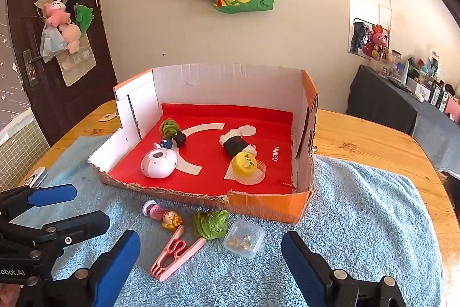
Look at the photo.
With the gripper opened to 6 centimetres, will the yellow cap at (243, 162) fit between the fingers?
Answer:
Yes
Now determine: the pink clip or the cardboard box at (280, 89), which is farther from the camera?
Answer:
The cardboard box
